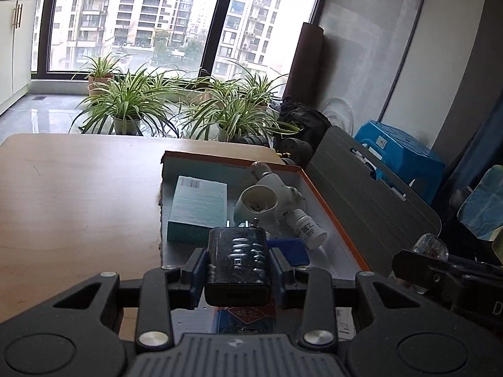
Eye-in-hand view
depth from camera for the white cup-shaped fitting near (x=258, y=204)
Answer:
34.1 cm
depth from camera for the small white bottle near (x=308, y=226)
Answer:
35.8 cm
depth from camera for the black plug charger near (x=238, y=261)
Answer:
13.7 cm
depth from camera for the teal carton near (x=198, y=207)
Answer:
33.2 cm
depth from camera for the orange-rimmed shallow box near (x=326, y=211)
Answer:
37.9 cm
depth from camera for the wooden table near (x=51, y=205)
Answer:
30.6 cm
